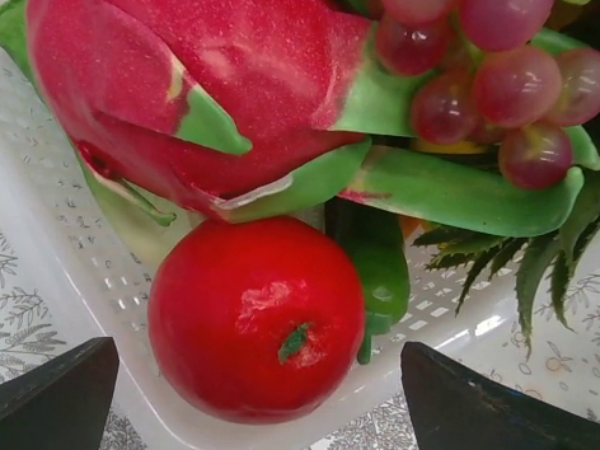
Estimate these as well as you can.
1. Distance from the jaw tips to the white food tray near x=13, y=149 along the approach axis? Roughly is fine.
The white food tray near x=13, y=149 is 9 cm ahead.
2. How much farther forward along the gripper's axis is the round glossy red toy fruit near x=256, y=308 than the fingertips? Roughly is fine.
Something like 1 cm.
